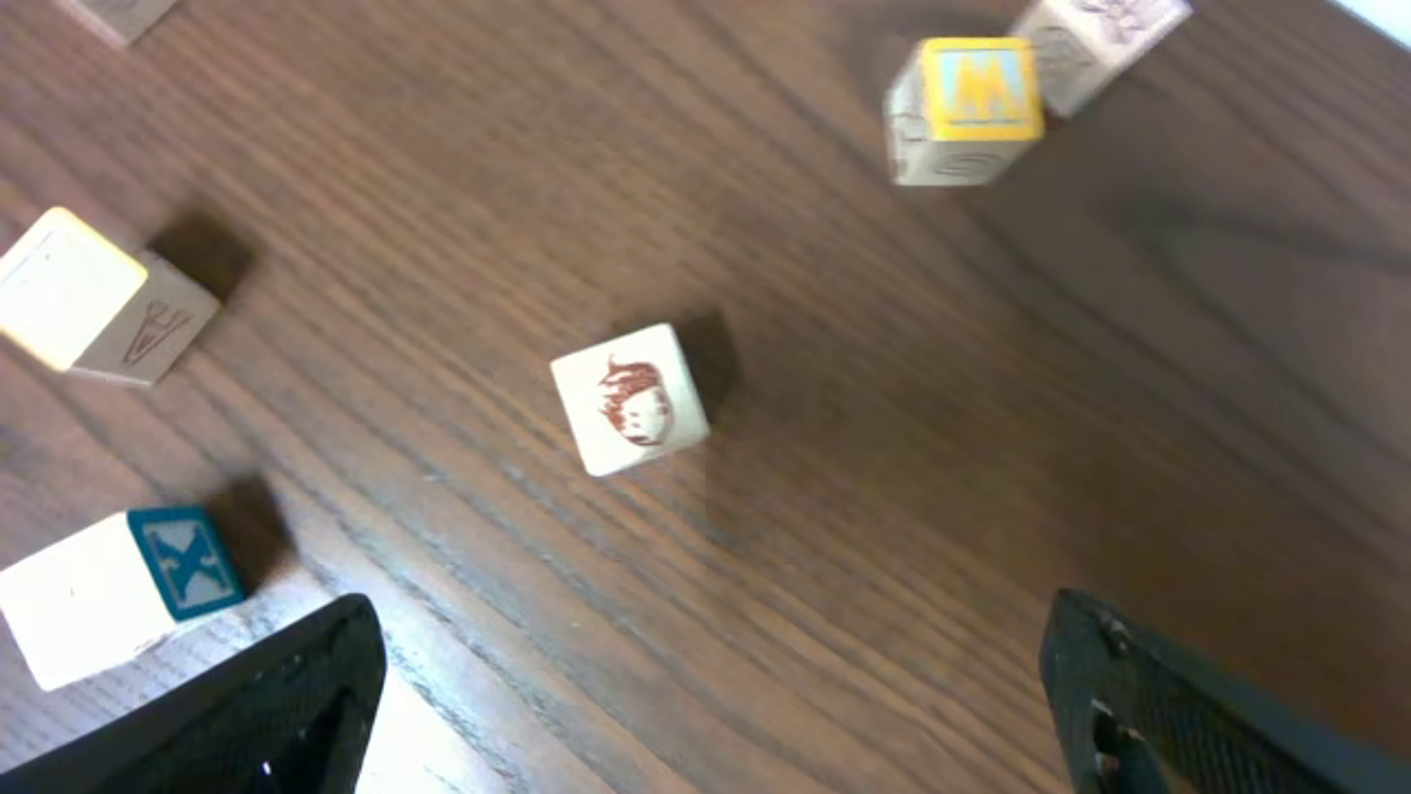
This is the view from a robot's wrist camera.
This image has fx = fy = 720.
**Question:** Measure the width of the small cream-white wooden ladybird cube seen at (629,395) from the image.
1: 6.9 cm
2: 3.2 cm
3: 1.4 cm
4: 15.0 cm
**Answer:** 2

